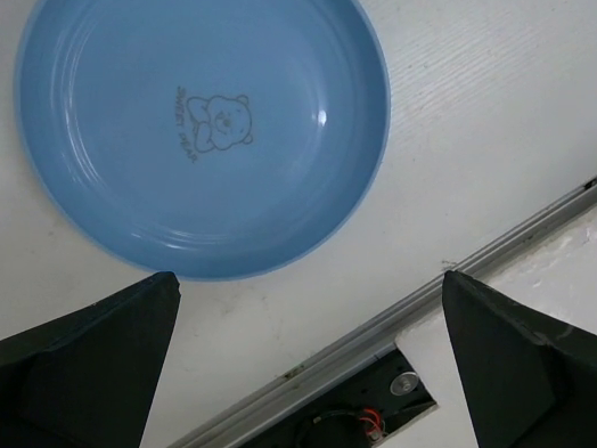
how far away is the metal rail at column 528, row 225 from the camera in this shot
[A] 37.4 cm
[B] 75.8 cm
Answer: A
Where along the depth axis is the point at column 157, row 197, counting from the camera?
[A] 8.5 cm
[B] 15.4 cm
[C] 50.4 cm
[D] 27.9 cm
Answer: D
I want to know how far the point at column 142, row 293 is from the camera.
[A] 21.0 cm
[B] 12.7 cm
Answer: B
